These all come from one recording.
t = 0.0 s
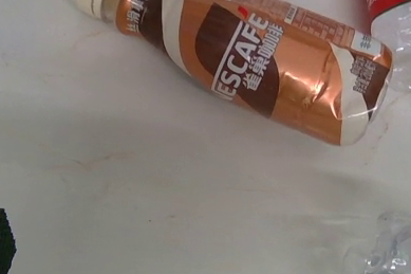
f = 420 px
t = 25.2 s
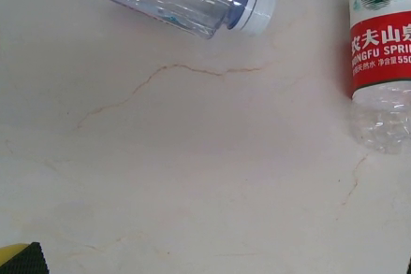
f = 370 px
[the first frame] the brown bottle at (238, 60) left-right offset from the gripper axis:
right by 0.012 m
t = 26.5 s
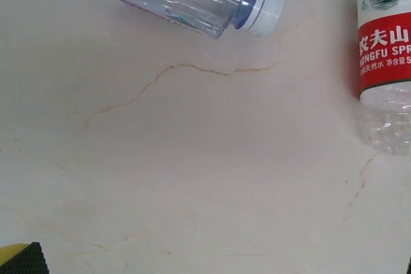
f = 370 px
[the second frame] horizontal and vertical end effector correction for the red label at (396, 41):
right by 0.116 m; up by 0.016 m
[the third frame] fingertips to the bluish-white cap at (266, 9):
right by 0.026 m; up by 0.039 m; forward by 0.157 m
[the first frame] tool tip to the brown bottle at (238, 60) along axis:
0.108 m
